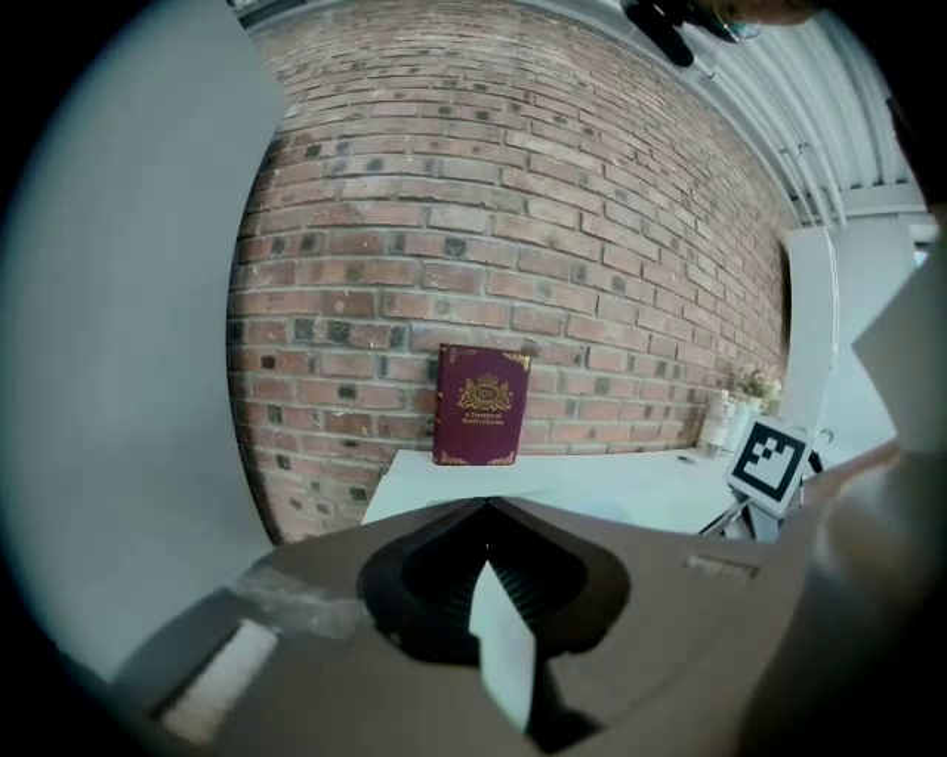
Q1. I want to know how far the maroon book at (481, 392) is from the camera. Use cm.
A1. 38.0 cm

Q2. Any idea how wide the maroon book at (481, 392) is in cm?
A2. 15.9 cm

